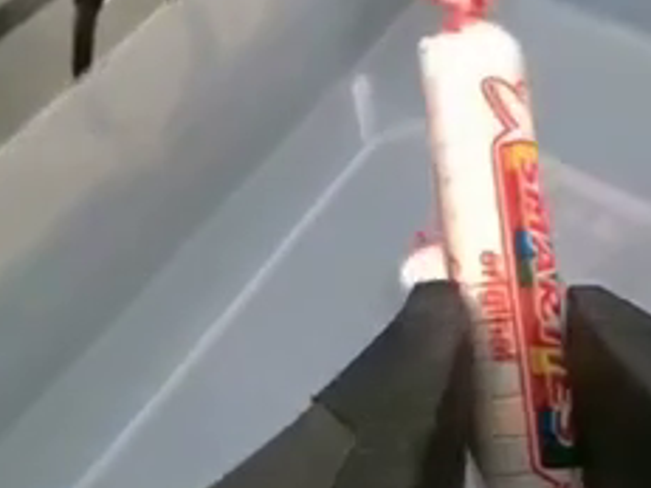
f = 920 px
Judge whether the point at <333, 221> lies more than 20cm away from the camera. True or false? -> true
